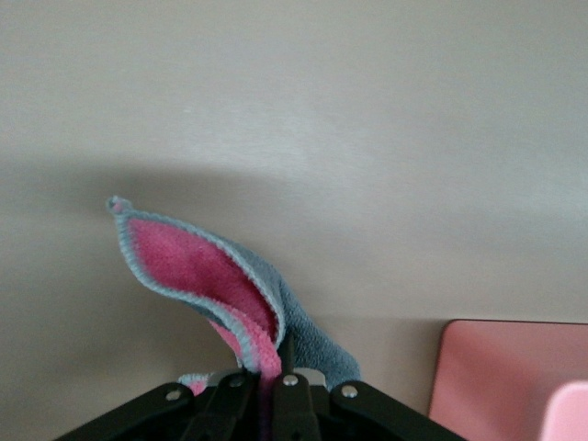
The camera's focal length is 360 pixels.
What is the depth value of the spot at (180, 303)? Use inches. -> 9.2 inches
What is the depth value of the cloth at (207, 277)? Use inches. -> 6.0 inches
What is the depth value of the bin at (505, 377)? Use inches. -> 8.0 inches
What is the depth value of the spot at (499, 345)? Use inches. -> 8.9 inches
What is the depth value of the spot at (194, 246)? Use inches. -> 6.1 inches
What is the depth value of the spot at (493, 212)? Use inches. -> 10.6 inches
